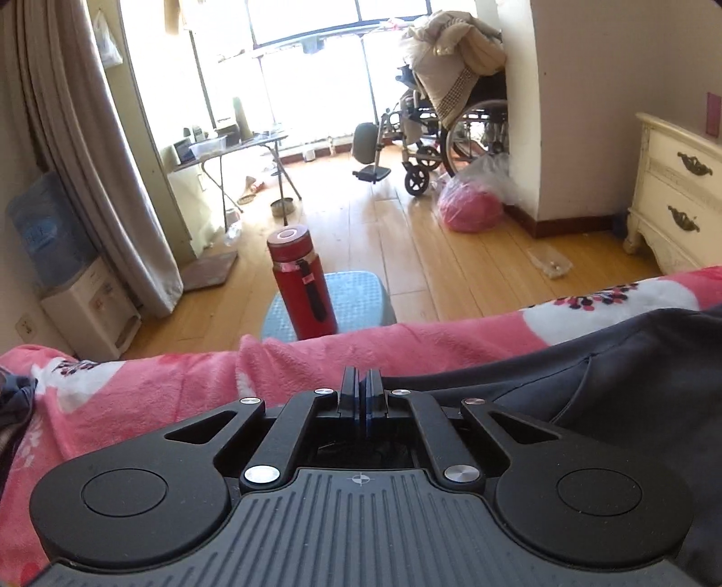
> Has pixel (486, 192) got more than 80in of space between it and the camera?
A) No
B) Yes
A
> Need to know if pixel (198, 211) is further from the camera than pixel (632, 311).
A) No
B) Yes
B
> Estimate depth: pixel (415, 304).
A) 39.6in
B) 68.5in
A
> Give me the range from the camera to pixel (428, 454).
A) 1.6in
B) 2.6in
B
